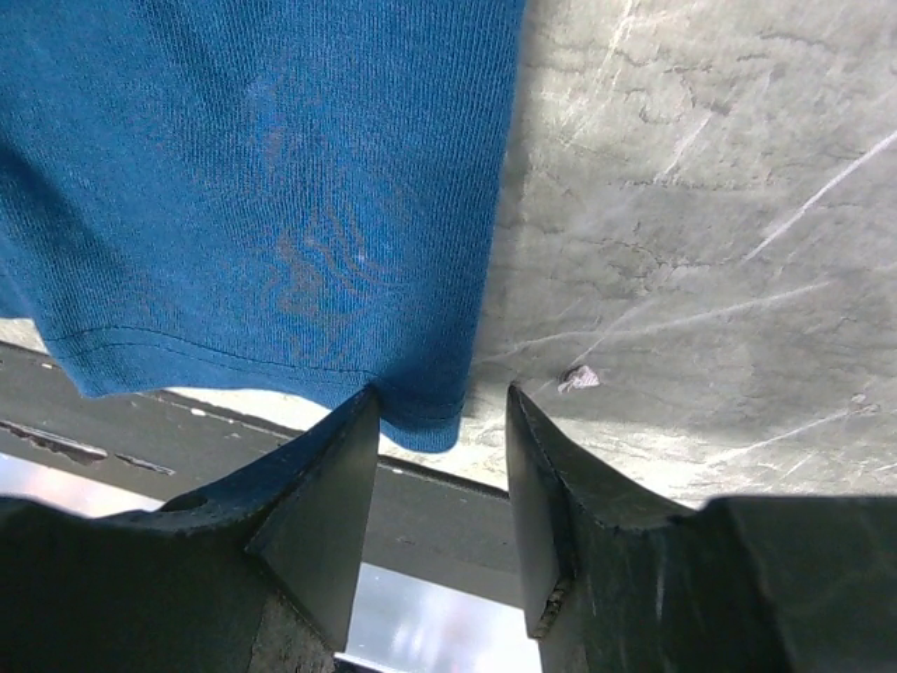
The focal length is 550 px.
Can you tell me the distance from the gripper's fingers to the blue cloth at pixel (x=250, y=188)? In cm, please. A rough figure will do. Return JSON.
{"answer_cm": 7}

